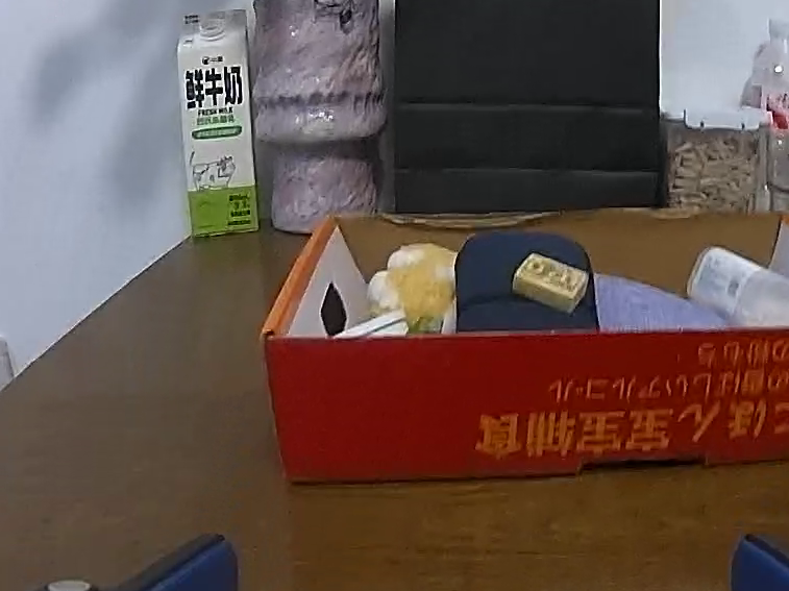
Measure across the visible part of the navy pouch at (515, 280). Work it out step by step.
Actual size ~ 7.3 cm
Edge pixels: (454, 281), (593, 280)
Apparent size = sqrt((593 - 454)**2 + (281 - 280)**2) = 139 px
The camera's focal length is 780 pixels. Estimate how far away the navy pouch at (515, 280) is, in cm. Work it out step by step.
Depth = focal length * actual size / apparent size = 780 * 7.3 / 139 = 41.0 cm
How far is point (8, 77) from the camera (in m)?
0.802
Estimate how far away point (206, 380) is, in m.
0.446
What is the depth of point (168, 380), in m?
0.446
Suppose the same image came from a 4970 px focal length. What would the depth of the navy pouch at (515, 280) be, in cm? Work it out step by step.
Depth = focal length * actual size / apparent size = 4970 * 7.3 / 139 = 261.0 cm
